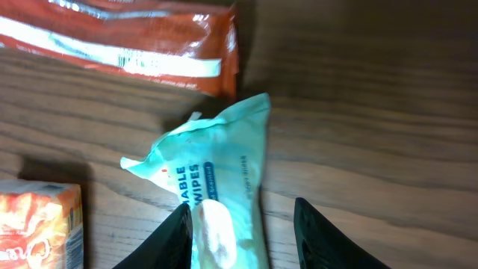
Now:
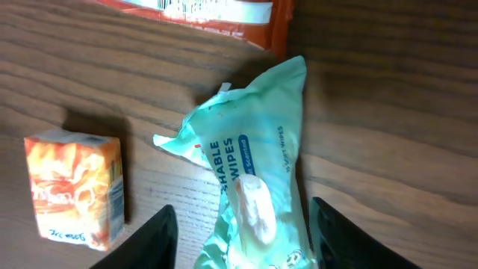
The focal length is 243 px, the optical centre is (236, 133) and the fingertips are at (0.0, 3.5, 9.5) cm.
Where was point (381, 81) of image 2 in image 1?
[320, 121]
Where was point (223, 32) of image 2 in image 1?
[179, 84]
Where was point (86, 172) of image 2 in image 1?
[41, 223]
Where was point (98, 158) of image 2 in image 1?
[55, 207]
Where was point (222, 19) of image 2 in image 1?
[177, 73]
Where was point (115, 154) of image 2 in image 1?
[74, 201]
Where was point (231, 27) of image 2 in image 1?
[186, 79]
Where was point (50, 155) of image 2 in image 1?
[1, 208]
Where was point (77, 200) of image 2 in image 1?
[29, 254]
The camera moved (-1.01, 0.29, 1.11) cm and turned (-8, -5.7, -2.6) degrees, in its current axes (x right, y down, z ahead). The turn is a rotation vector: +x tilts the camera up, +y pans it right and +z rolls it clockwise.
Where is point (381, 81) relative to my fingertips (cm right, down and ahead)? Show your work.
Match in image 1: (320, 121)
Lens distortion: small
With the camera's turn undone = (320, 121) rotated by (8, 5.7, 2.6) degrees = (351, 90)
Shift in x = 351 - 381 = -30 px
Pixels from centre = 351 - 236 = 115 px
Depth = (focal length × move right - pixels from centre × move ahead) / shift = (243 × (-1.01) - 115 × 1.11) / (-30) = (-245.43 - 127.65) / (-30) = -373.08 / (-30) = 12.4 cm
Right of the camera = (x - centre x) × depth / focal length = (381 - 236) × 12.4 / 243 = 7.4 cm
Down from the camera = (y - centre y) × depth / focal length = (81 - 133) × 12.4 / 243 = -2.7 cm
Offset = (right, down, depth) - fingertips = (7.4, -2.7, 12.4) - (0.0, 3.5, 9.5) = (7.4, -6.2, 2.9) cm
Between the fingers? no
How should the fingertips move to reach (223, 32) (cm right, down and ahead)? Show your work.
Match in image 1: (179, 84)
Lens distortion: small
With the camera's turn undone = (179, 84) rotated by (8, 5.7, 2.6) degrees = (205, 47)
Shift in x = 205 - 223 = -18 px
Pixels from centre = 205 - 236 = -31 px
Depth = (focal length × move right - pixels from centre × move ahead) / shift = (243 × (-1.01) - (-31) × 1.11) / (-18) = (-245.43 - (-34.41)) / (-18) = -211.02 / (-18) = 11.7 cm
Right of the camera = (x - centre x) × depth / focal length = (223 - 236) × 11.7 / 243 = -0.6 cm
Down from the camera = (y - centre y) × depth / focal length = (32 - 133) × 11.7 / 243 = -4.9 cm
Offset = (right, down, depth) - fingertips = (-0.6, -4.9, 11.7) - (0.0, 3.5, 9.5) = (-0.6, -8.4, 2.2) cm
Between the fingers? no
